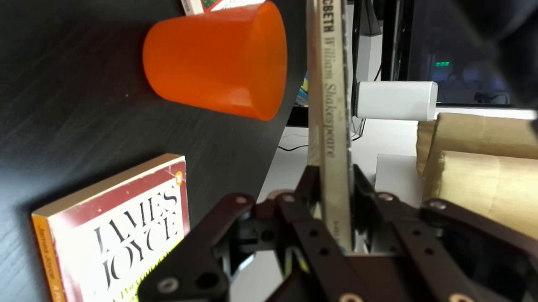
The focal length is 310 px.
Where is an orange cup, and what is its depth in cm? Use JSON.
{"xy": [215, 51], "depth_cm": 18.2}
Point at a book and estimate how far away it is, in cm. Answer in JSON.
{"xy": [109, 229], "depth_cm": 17.9}
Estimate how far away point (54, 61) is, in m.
0.15
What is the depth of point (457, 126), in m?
0.62
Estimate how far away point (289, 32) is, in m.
0.52
